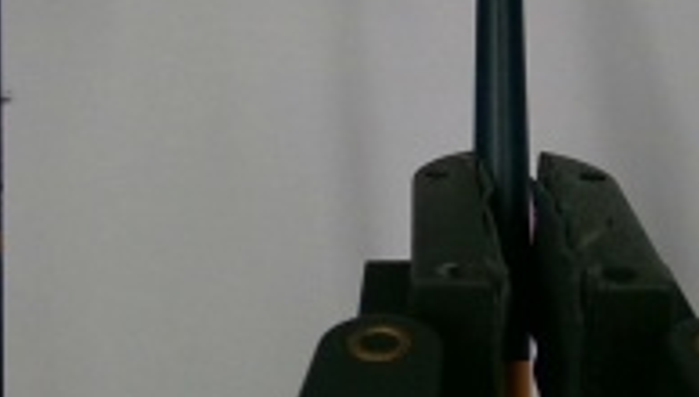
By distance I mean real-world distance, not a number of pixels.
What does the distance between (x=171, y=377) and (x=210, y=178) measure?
0.05m

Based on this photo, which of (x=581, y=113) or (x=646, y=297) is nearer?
(x=646, y=297)

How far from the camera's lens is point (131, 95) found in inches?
8.74

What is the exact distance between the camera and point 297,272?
19.8cm

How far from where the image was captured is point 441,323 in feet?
0.25

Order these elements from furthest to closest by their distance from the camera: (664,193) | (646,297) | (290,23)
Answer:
(290,23) → (664,193) → (646,297)

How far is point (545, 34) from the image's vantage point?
0.21 meters

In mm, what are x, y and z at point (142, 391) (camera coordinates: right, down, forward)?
(-49, 46, 196)

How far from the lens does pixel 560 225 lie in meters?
0.08

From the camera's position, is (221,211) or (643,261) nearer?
(643,261)

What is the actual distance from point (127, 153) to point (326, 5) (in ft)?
0.22

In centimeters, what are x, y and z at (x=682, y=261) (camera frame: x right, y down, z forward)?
(8.0, 1.5, 18.1)

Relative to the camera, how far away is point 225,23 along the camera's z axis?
0.737 ft

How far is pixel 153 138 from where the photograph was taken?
0.22 m

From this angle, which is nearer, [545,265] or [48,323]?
[545,265]

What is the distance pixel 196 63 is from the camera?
0.22m

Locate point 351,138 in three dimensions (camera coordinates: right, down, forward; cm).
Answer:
(0.1, -1.6, 20.7)

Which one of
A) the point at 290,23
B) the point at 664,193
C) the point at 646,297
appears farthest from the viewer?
the point at 290,23

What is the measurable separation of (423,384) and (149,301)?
14.9 cm

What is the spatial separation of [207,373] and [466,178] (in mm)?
118

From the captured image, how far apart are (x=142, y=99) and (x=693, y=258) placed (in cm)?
15.0

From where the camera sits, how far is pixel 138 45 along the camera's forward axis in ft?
0.74

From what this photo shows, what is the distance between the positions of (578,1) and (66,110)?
0.474 ft
